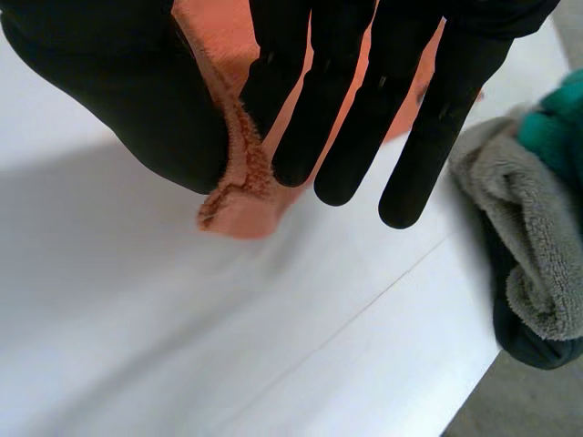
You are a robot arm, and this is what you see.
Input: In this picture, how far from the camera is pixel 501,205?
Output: 27.3 cm
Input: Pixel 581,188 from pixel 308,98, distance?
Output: 23.6 cm
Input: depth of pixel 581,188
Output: 25.3 cm
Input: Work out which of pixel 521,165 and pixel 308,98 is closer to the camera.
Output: pixel 308,98
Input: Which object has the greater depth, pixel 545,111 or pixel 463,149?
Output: pixel 463,149
